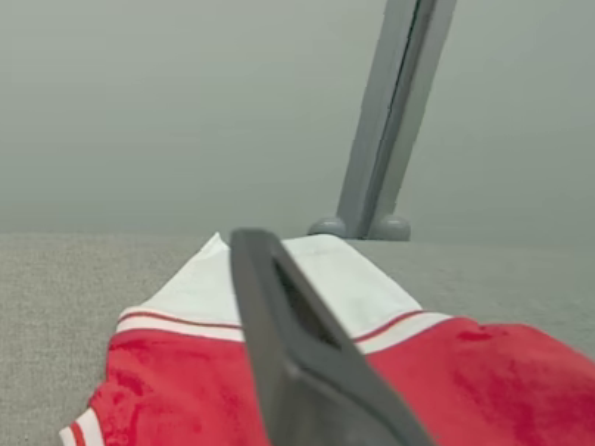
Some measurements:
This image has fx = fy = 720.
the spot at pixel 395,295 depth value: 366 mm
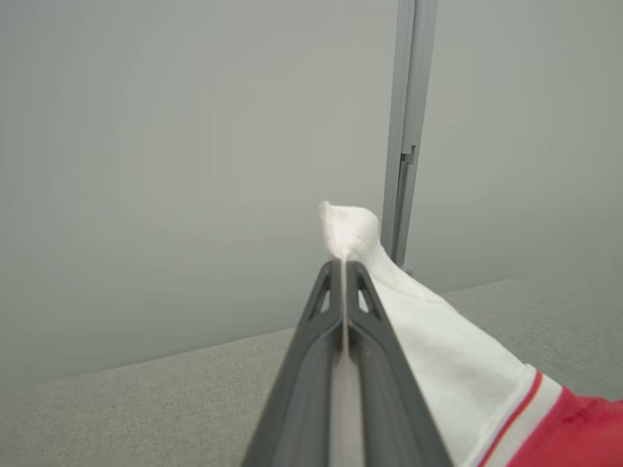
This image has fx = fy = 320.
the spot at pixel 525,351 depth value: 277 mm
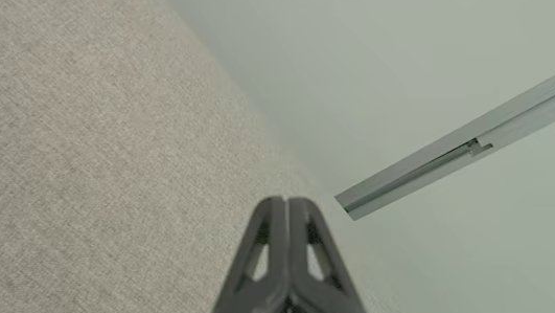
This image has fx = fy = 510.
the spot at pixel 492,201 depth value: 829 mm
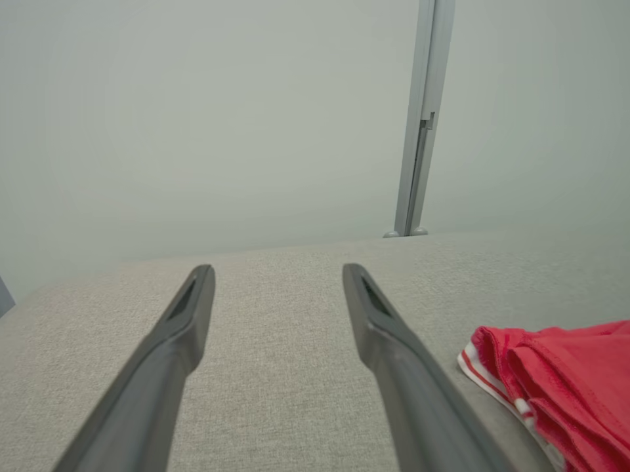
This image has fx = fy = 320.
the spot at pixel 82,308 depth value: 331 mm
